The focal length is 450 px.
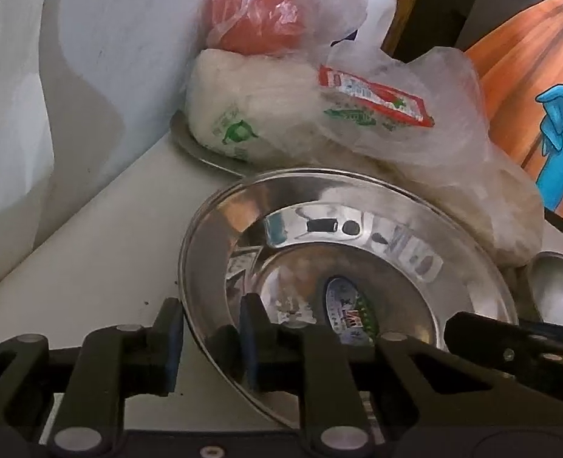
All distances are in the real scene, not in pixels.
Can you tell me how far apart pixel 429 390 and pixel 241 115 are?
208 mm

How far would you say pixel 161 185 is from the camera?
26.1cm

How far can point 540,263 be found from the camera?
0.856 ft

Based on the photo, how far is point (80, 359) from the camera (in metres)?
0.079

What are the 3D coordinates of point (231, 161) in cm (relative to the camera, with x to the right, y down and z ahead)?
(-3.0, -4.1, 27.4)

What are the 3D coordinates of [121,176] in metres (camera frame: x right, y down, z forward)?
(-0.093, -0.030, 0.254)

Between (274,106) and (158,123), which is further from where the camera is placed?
(158,123)

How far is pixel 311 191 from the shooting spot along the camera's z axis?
230 mm

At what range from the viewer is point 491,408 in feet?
0.228

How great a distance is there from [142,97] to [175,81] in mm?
36

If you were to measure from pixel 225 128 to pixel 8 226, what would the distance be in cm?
14.2

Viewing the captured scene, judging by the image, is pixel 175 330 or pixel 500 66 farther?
pixel 500 66

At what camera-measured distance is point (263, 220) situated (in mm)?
221

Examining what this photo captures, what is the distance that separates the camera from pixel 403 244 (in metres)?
0.229

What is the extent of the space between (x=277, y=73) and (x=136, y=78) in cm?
8.7

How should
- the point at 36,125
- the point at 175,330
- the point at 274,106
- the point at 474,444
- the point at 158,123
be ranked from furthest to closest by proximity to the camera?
the point at 158,123, the point at 274,106, the point at 36,125, the point at 175,330, the point at 474,444

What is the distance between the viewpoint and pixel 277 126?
25.7cm

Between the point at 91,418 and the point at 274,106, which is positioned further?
the point at 274,106

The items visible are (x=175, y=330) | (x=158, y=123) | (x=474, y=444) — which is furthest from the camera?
(x=158, y=123)

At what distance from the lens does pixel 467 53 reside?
0.620m

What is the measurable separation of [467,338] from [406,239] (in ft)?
0.226

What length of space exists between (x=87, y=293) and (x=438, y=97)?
27.4 centimetres

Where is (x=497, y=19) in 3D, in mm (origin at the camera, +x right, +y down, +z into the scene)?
(338, -302, 576)
